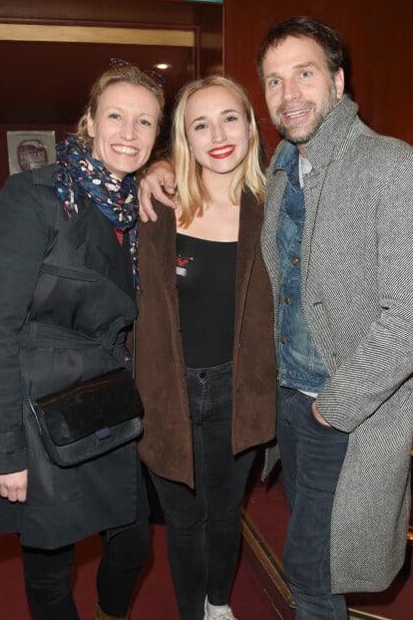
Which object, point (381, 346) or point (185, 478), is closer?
point (381, 346)

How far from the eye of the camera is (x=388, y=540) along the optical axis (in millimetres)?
1544

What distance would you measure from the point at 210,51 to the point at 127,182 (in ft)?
5.43

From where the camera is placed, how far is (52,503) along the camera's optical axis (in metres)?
1.53

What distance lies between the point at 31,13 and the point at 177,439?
2286 millimetres

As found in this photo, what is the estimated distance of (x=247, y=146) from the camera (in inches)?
73.4

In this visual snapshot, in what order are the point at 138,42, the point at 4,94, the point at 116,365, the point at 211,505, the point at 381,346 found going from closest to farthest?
1. the point at 381,346
2. the point at 116,365
3. the point at 211,505
4. the point at 138,42
5. the point at 4,94

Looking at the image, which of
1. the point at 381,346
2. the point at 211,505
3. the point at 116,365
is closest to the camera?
the point at 381,346

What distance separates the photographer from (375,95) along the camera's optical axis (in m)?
3.17

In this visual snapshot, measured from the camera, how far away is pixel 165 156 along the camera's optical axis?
1.98 m

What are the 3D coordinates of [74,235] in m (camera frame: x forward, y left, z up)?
(1.52, 0.33, 0.18)

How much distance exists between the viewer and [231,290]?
1808 millimetres

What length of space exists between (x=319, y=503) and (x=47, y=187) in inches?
41.9

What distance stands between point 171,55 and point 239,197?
7.62ft

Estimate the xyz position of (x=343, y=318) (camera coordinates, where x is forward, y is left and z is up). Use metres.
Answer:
(1.48, -0.34, -0.02)

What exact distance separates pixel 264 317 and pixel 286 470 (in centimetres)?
47

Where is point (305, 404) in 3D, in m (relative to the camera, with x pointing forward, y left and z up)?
(1.60, -0.27, -0.25)

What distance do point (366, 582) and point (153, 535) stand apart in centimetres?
159

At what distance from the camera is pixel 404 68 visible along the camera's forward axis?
3185mm

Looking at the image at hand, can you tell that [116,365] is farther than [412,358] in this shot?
Yes

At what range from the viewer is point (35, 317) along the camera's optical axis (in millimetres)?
1499

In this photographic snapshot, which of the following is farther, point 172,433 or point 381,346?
point 172,433

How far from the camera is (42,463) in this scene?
1.52 metres
